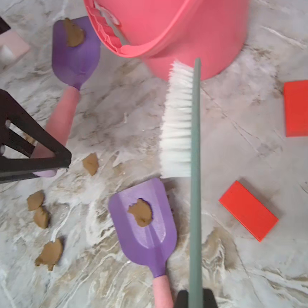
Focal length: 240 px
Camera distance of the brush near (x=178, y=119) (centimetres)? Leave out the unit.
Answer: 12.3
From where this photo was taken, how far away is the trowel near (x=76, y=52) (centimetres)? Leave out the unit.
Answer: 31.3
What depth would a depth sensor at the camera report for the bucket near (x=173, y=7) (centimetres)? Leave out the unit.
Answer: 21.1
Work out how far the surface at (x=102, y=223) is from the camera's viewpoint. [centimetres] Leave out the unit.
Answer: 32.0
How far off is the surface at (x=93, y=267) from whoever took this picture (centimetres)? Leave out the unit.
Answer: 30.6
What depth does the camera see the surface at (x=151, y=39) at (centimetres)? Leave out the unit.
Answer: 25.1
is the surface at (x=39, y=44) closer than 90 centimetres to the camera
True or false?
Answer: true
